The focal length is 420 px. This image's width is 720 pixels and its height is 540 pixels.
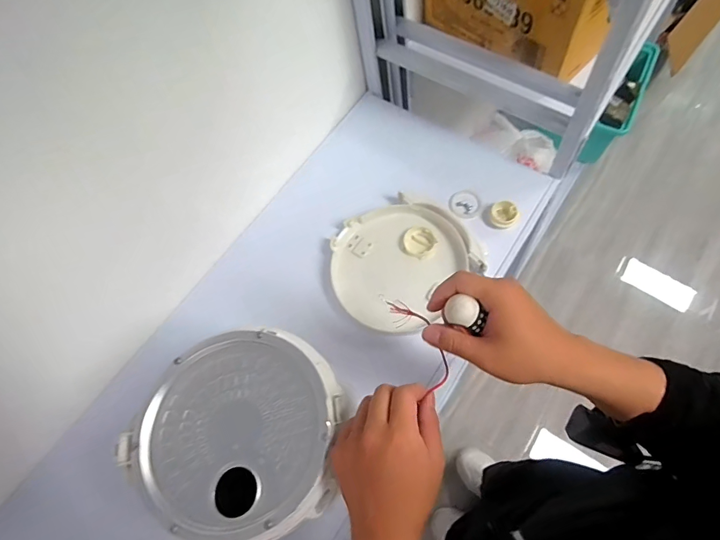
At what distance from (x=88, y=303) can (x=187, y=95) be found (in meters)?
0.356

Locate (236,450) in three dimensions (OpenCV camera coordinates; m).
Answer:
(-0.114, 0.171, 0.416)

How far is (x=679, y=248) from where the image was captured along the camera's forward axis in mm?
1681

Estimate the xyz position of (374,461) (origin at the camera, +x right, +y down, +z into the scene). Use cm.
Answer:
(1.3, 15.7, 34.7)

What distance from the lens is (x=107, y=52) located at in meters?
0.594

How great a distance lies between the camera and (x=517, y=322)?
338 millimetres

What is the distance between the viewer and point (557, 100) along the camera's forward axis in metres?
0.639

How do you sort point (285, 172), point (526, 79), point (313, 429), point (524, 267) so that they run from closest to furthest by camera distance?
point (313, 429), point (526, 79), point (285, 172), point (524, 267)

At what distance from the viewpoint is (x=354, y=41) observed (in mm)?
735

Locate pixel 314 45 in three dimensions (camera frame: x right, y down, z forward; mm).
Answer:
(-72, -374, 718)

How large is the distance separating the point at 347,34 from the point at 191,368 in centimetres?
58.4

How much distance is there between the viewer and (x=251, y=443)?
416mm

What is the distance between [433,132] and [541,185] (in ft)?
0.737

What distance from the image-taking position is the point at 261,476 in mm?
403

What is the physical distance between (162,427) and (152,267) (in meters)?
0.372

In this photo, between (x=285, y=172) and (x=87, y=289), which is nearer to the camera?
(x=87, y=289)

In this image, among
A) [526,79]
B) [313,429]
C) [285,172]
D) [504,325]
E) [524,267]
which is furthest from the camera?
[524,267]

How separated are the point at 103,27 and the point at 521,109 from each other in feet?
1.962

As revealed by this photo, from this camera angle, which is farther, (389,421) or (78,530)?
(78,530)

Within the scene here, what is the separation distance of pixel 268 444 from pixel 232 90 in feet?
1.840

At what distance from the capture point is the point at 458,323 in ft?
1.164

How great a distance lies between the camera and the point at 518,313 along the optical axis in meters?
0.341
